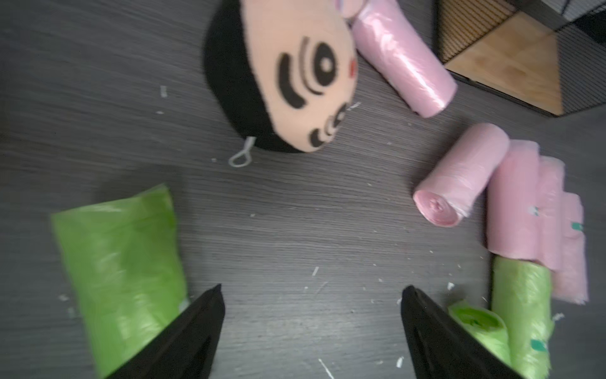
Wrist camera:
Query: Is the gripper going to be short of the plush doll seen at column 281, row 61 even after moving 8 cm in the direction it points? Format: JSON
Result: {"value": false}
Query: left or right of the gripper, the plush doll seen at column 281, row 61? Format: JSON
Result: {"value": "left"}
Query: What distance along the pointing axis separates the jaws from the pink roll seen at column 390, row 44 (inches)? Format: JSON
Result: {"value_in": 7.6}
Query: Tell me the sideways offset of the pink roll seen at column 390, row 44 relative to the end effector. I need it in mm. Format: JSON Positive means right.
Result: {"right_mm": 85}
